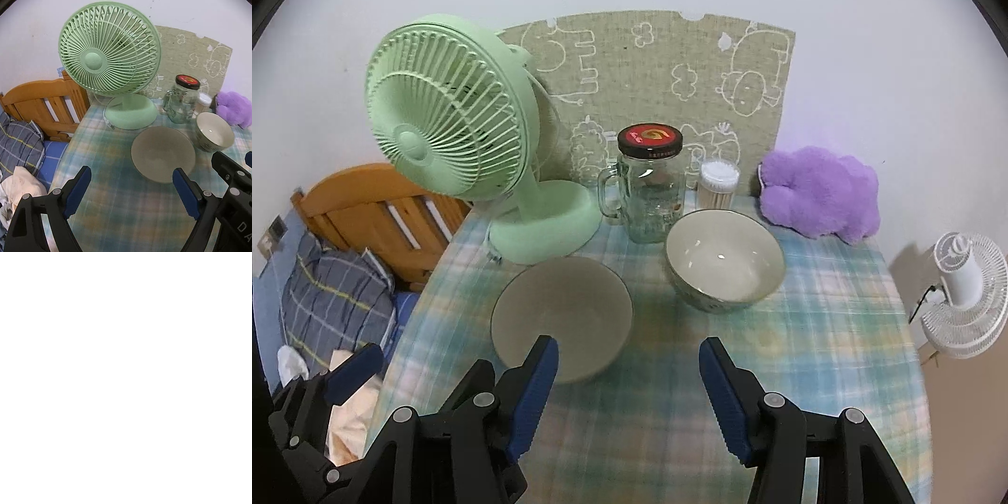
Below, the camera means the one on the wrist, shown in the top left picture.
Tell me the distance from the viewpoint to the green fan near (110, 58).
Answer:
17.1cm
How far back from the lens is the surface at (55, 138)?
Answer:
78.8cm
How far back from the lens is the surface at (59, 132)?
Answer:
74.7cm
